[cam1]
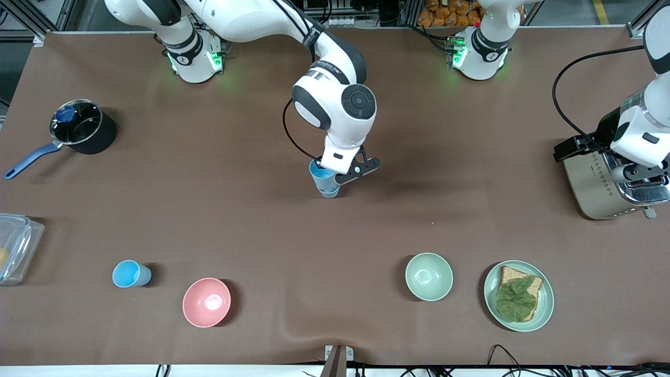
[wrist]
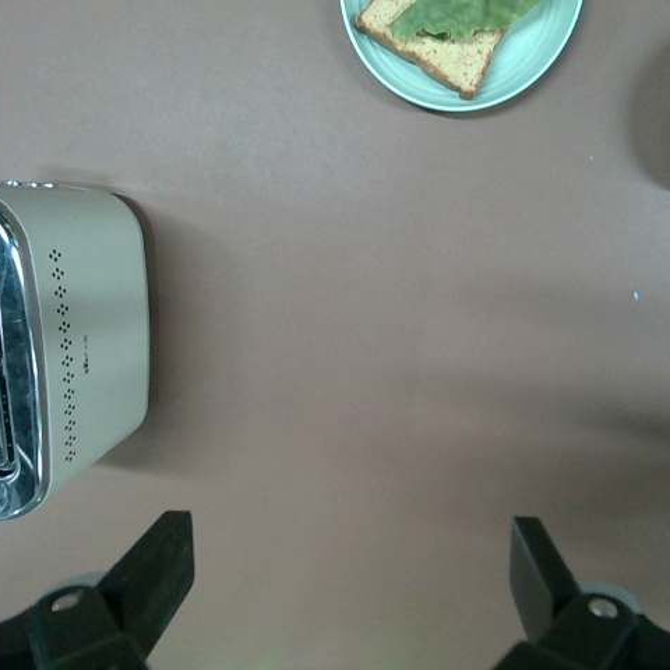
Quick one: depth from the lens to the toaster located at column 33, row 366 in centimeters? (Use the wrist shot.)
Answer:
37.5 cm
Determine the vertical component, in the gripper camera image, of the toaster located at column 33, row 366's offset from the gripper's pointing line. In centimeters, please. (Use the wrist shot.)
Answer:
Up: 2.6 cm
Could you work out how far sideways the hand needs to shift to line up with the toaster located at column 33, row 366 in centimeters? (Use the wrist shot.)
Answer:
Left: 23.7 cm
